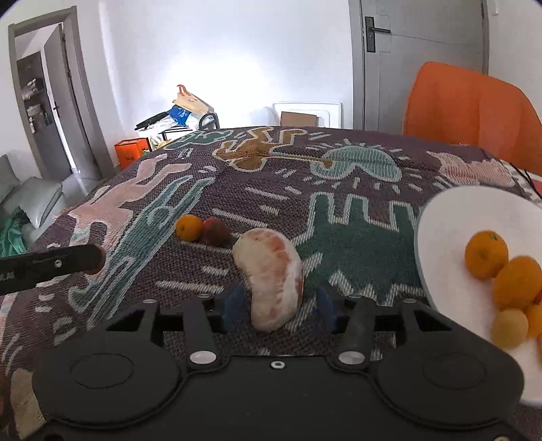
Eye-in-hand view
Work out how far pixel (x=295, y=340) is from the camera's viewpoint. In centimetres, please.
14.2 cm
I want the one farther from the camera, the white bowl near (x=451, y=217) or the peeled pomelo segment near (x=271, y=276).
The white bowl
I want the depth gap: how far behind pixel (x=479, y=275) is pixel (x=139, y=205) in centimetres?
14.2 cm
How do pixel (x=269, y=18) and pixel (x=208, y=65) compare, which is closer to the camera?
Pixel (x=269, y=18)
What's the depth of pixel (x=445, y=83) in this frame in centimetres?
47.7 cm
How far is the white bowl near (x=451, y=217) from pixel (x=479, y=275) in centimetres?
5.4 cm
Depth to pixel (x=420, y=197), please. In centimetres, please.
24.0 cm
Let me check the distance from the peeled pomelo segment near (x=271, y=276) to pixel (x=208, y=65). In centimetres, please.
191.2 cm
